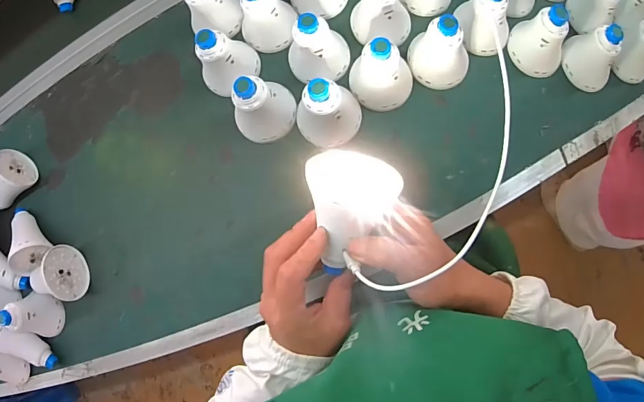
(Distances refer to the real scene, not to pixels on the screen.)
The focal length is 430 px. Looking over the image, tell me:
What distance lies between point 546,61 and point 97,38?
21.60 inches

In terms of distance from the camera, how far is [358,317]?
0.34 m

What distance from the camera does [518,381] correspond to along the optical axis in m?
0.21

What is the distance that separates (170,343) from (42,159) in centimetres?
29.9

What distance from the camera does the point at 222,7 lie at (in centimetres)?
41.8

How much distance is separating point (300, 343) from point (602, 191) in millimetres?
776

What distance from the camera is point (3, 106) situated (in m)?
0.49

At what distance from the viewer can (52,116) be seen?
0.48m

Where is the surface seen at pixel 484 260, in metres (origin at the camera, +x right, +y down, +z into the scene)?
(0.197, 0.072, 0.482)

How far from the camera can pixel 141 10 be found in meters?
0.47

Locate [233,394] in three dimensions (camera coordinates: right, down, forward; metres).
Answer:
(-0.070, 0.170, 0.338)

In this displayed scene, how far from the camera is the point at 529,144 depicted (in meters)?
0.41

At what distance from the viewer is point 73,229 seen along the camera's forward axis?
459mm

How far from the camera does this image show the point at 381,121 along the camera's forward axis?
16.88 inches

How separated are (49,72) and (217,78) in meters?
0.28

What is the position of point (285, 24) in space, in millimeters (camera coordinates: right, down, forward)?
(-34, -183, 417)
